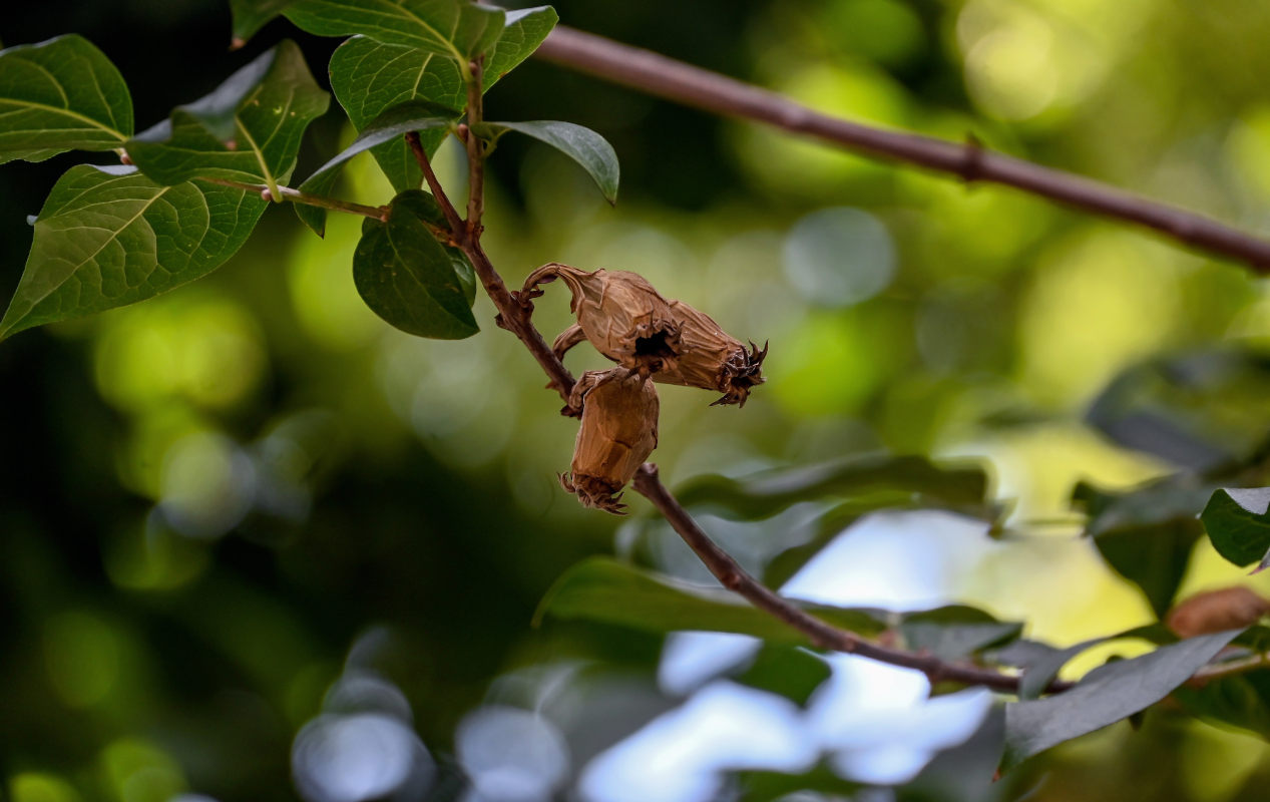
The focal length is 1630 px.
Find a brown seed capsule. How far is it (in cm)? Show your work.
Location: (652, 332)
Edges: (529, 276), (761, 383)
Apparent size = sqrt((761 - 529)**2 + (383 - 276)**2) = 255 px
True size ~ 4.2 cm
Distance = focal length * true size / apparent size = 1630 * 4.2 / 255 = 26.8 cm
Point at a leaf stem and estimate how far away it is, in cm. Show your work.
Location: (304, 197)
Edges: (194, 179), (388, 213)
Apparent size = sqrt((388 - 194)**2 + (213 - 179)**2) = 197 px
True size ~ 3.2 cm
Distance = focal length * true size / apparent size = 1630 * 3.2 / 197 = 26.5 cm
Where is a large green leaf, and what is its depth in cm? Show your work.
Location: (679, 606)
Edges: (548, 589), (884, 628)
Apparent size = sqrt((884 - 548)**2 + (628 - 589)**2) = 338 px
True size ~ 7.6 cm
Distance = focal length * true size / apparent size = 1630 * 7.6 / 338 = 36.7 cm
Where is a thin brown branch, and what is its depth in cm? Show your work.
Location: (799, 616)
Edges: (636, 489), (1059, 692)
Apparent size = sqrt((1059 - 636)**2 + (692 - 489)**2) = 469 px
True size ~ 8.4 cm
Distance = focal length * true size / apparent size = 1630 * 8.4 / 469 = 29.2 cm
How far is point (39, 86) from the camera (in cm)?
25.5
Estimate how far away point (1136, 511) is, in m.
0.38
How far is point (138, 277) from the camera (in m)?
0.28
